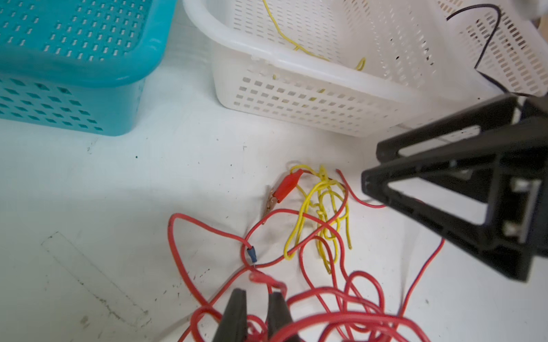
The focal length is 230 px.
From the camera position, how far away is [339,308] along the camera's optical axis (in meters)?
0.204

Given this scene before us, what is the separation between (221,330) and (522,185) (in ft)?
0.429

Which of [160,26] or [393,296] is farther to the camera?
[393,296]

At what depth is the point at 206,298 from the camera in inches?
6.65

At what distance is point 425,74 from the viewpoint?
258 millimetres

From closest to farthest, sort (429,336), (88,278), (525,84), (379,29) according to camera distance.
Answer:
(88,278)
(429,336)
(379,29)
(525,84)

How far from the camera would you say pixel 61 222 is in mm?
153

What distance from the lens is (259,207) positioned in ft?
0.706

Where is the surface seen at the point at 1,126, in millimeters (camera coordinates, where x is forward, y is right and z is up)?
(163, -212, 32)

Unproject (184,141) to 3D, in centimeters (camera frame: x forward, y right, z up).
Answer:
(21.4, -8.6, 2.7)

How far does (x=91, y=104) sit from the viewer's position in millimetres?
135

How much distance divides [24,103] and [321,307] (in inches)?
10.21

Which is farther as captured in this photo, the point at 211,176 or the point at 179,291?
the point at 211,176

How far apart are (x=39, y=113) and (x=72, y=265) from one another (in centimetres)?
10.2

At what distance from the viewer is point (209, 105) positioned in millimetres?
242

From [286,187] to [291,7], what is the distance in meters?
0.295

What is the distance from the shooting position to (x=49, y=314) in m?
0.133

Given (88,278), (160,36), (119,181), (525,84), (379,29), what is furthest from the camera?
(525,84)

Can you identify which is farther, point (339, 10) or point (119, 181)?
point (339, 10)

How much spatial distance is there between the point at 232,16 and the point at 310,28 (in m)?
0.126

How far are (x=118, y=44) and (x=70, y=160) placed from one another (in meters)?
0.129

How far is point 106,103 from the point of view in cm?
13.8

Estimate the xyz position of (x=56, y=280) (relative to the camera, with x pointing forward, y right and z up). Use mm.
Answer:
(140, -145, -68)
